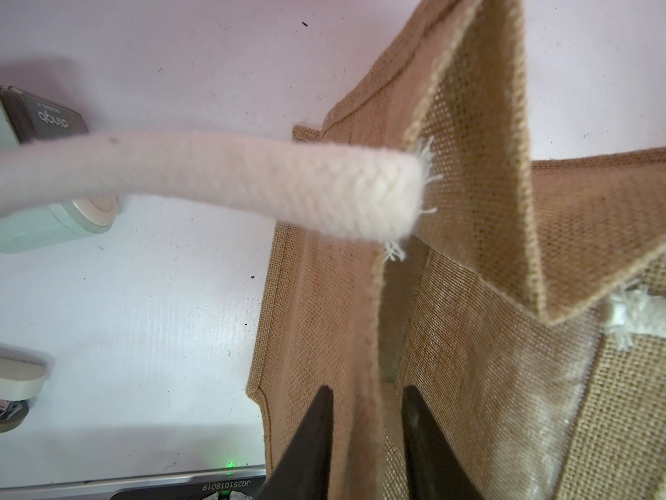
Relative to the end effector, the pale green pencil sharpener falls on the left.
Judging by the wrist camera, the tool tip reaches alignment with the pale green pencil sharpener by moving up.
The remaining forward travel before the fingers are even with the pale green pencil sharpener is one hundred eight millimetres.
